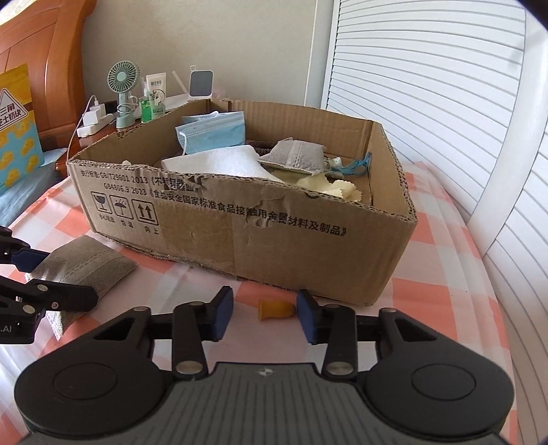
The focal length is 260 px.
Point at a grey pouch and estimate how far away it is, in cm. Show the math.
Location: (301, 156)
Endpoints: (270, 151), (324, 160)
Apparent size = sqrt((324 - 270)^2 + (160 - 151)^2) = 55 px
True size: about 5.4 cm
Depth = focal length * true size / apparent size = 260 * 5.4 / 55 = 25.5 cm
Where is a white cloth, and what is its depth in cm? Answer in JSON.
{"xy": [235, 161], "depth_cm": 23.1}
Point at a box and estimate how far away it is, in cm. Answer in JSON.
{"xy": [290, 237], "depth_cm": 13.7}
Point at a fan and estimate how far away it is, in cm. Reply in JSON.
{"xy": [122, 77], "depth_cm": 55.4}
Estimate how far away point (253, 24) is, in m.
0.654
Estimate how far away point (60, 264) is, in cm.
13.4
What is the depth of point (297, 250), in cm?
14.2
